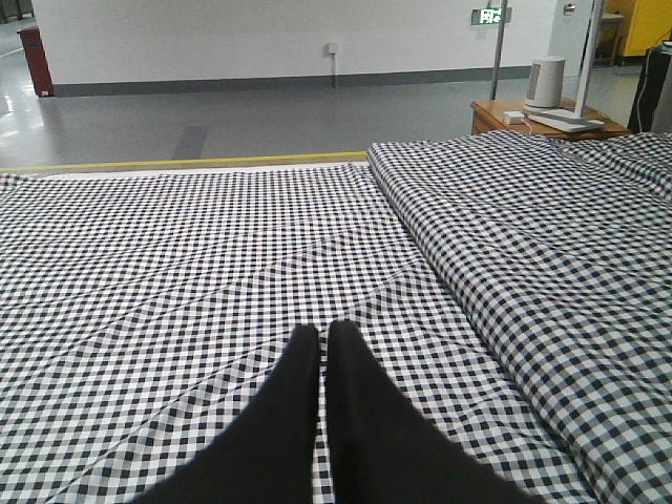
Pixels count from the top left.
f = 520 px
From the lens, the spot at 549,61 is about 6.2 feet away.
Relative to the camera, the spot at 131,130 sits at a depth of 12.3 feet.
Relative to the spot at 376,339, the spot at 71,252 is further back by 0.9 feet.
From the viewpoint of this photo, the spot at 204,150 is 10.8 feet away.
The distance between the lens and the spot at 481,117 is 6.8 feet.
